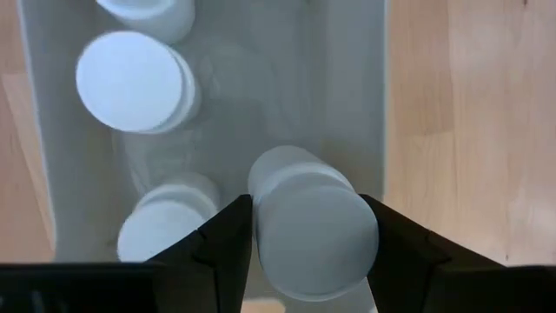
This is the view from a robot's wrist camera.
[request] How far off is pixel (174, 160) from whoever took this picture? Report lengths in metres. Return JSON.
[reply] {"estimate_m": 0.184}
[request] farther from camera: pixel (89, 93) or pixel (289, 186)? Return JSON.
[reply] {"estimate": "pixel (89, 93)"}
[request] What's the z-distance of the white pill bottle @ (310, 228) from the camera? Report lengths in metres. Return JSON.
[reply] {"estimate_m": 0.081}
[request] Could you check which is nearer to the camera, pixel (408, 112) or pixel (75, 201)? Return JSON.
[reply] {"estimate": "pixel (75, 201)"}
